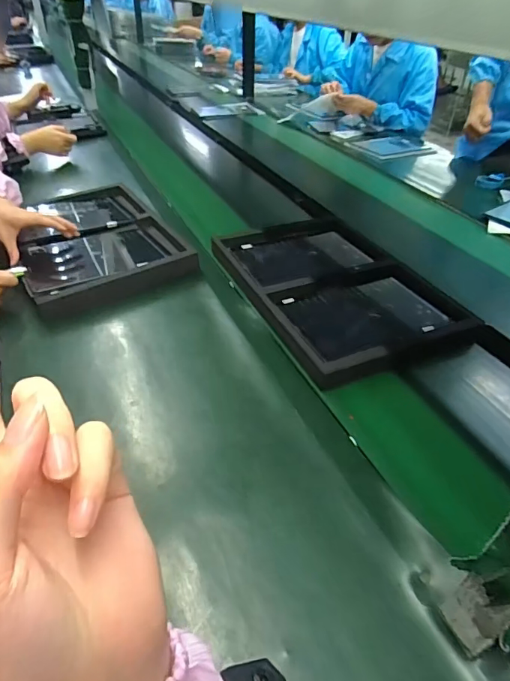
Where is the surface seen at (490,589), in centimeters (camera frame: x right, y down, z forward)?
(17.3, 18.4, 32.5)

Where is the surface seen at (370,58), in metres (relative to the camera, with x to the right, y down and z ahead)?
(0.437, -1.068, 1.672)

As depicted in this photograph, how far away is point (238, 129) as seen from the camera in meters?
2.020

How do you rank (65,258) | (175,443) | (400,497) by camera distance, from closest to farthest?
(400,497) < (175,443) < (65,258)

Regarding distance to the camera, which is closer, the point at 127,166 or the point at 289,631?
the point at 289,631

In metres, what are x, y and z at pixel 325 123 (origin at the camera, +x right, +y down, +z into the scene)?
(0.269, -0.832, 1.689)

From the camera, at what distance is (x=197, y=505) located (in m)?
0.484

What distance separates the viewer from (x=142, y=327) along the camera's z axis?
70.2 centimetres

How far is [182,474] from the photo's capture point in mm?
508

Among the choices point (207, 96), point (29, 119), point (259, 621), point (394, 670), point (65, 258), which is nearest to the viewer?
point (394, 670)

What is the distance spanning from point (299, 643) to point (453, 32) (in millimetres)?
485

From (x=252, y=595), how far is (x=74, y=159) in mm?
1254

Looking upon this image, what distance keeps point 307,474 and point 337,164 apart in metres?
1.413

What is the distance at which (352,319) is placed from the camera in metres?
0.712

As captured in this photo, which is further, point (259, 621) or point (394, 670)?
point (259, 621)

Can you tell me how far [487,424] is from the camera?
580 mm

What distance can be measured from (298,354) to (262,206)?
1.195m

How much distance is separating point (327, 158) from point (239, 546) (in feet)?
5.041

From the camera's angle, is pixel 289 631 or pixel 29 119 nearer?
pixel 289 631

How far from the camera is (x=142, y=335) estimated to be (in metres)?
0.688

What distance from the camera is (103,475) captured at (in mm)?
158

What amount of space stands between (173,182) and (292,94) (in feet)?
3.764

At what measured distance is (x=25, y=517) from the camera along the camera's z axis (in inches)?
6.39
